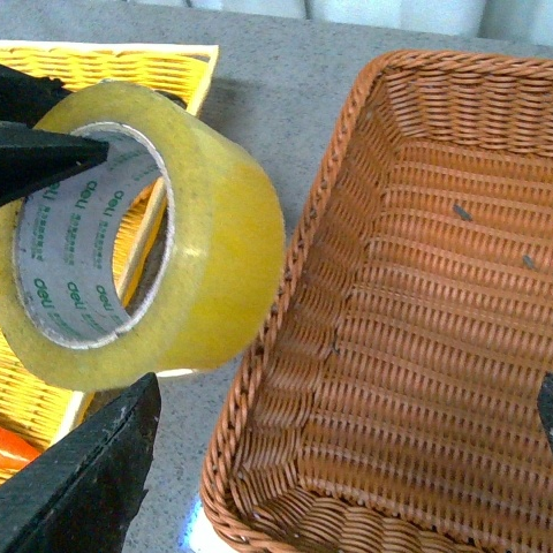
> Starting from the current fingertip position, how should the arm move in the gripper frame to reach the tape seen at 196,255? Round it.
Move the gripper 4 centimeters to the left, 1 centimeter up and 5 centimeters forward.
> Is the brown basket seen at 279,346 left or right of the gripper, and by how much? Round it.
From here, 2 centimeters to the left.
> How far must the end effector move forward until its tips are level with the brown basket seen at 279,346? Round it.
Approximately 14 centimeters.
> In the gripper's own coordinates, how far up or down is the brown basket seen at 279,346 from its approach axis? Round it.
The TCP, moving up or down in the gripper's frame to center on the brown basket seen at 279,346, needs to go 10 centimeters down.
